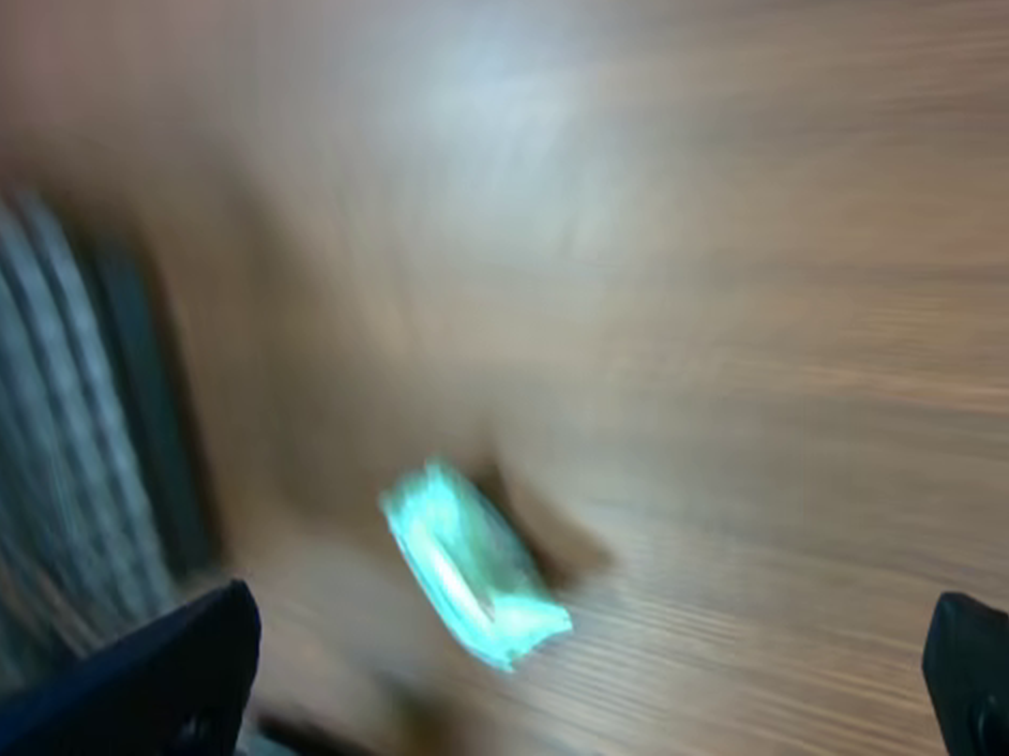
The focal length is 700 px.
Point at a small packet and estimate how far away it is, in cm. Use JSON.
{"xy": [461, 549], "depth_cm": 39.1}
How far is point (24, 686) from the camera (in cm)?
45.3
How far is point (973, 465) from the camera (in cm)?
29.0
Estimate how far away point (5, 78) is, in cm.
54.3
